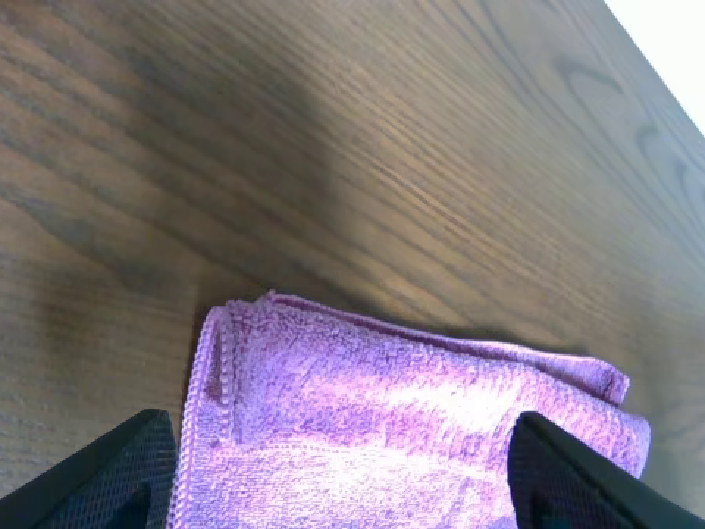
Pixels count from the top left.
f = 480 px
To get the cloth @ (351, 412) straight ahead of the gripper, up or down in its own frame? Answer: down
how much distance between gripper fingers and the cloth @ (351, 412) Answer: 10.1 centimetres
